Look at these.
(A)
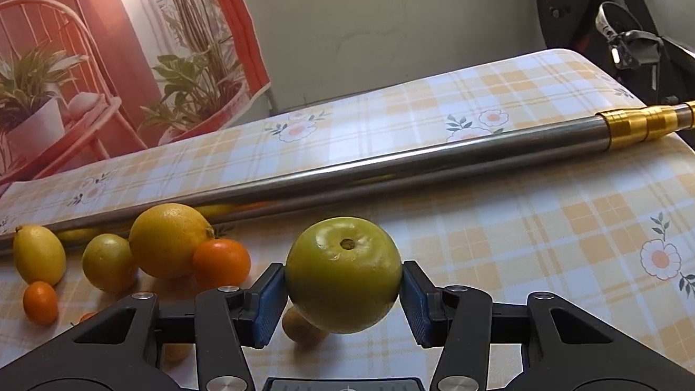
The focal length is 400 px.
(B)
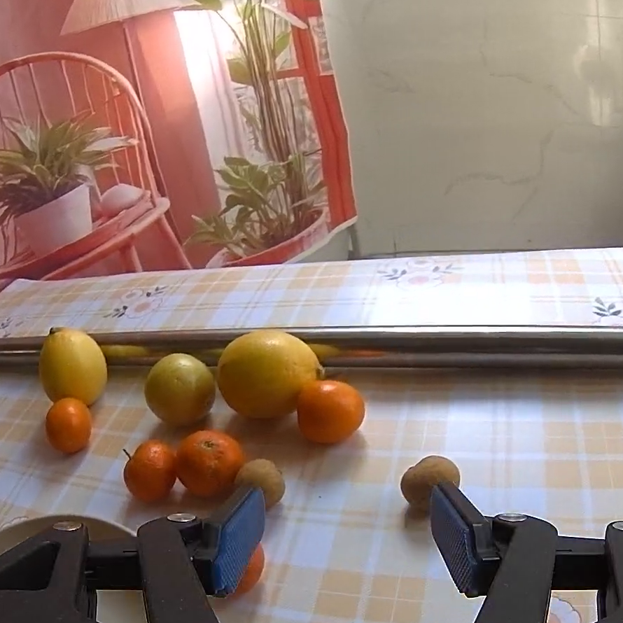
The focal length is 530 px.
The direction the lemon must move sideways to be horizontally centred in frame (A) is right.
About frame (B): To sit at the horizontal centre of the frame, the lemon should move right.
